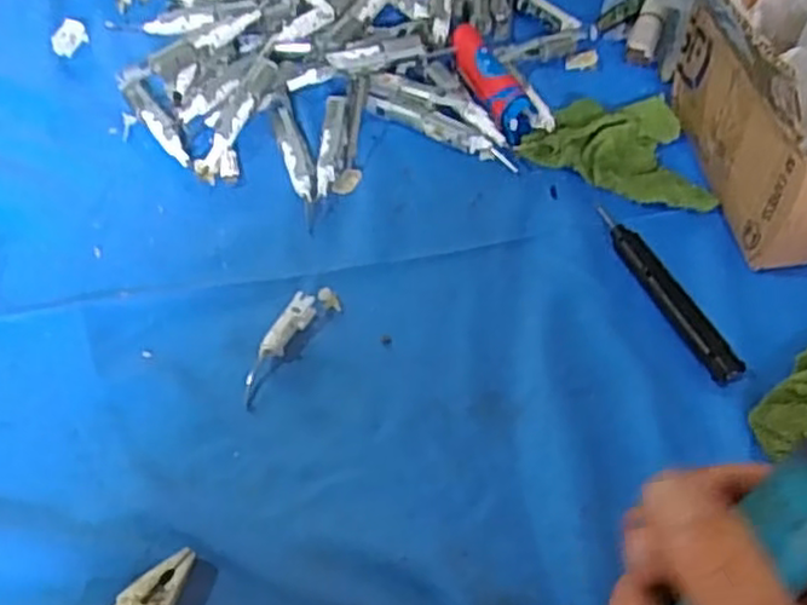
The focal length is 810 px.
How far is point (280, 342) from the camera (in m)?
0.513
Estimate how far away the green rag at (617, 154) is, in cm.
62.3
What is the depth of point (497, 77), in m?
0.642
